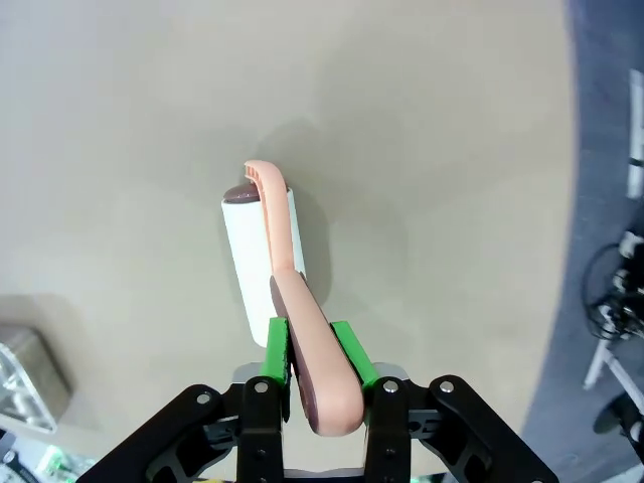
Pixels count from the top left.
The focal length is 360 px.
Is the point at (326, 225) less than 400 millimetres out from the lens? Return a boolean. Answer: true
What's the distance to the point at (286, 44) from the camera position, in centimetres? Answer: 20.3 centimetres
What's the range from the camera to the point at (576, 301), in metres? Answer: 1.172 metres
